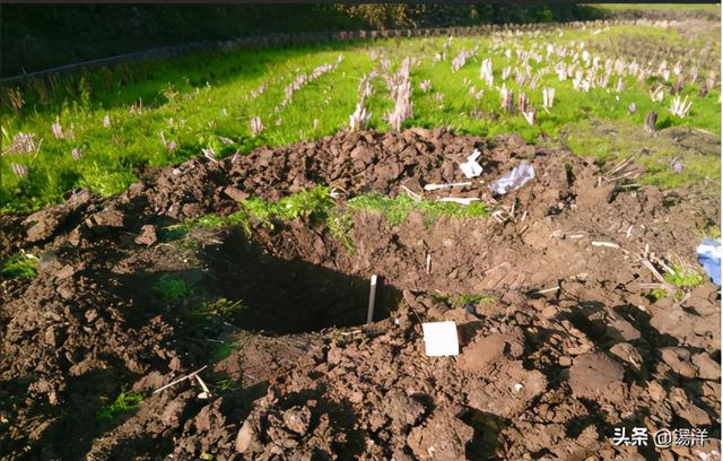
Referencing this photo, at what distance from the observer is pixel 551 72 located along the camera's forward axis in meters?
9.66

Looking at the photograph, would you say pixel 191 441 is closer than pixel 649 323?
Yes

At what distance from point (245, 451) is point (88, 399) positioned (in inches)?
43.7

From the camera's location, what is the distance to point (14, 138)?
5.43 metres

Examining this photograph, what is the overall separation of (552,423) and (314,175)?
351 cm

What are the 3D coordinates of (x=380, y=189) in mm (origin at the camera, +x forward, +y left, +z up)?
(4988, -204, 451)

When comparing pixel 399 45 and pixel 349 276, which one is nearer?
pixel 349 276

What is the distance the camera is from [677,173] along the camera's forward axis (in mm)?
5613

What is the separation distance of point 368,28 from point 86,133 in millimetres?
9676

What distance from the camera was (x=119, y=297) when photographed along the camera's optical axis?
10.3 ft

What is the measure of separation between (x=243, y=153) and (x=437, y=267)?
2.84 m

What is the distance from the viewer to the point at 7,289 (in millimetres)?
3551

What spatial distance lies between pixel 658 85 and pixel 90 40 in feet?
41.9

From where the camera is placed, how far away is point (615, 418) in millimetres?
2633

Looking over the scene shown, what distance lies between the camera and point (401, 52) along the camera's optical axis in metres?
11.5

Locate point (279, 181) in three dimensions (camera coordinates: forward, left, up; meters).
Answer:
(5.08, 0.91, 0.55)

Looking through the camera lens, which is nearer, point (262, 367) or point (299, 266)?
point (262, 367)

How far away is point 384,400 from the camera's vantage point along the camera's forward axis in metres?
2.61

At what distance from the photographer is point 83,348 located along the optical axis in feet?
9.45

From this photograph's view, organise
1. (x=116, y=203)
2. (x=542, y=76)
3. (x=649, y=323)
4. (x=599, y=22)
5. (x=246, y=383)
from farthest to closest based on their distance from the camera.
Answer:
(x=599, y=22)
(x=542, y=76)
(x=116, y=203)
(x=649, y=323)
(x=246, y=383)

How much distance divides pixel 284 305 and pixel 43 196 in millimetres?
2911

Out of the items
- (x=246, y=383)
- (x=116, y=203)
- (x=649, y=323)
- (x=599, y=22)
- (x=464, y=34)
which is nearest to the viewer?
(x=246, y=383)

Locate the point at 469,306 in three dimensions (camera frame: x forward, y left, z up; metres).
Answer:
(3.46, -0.82, -0.58)
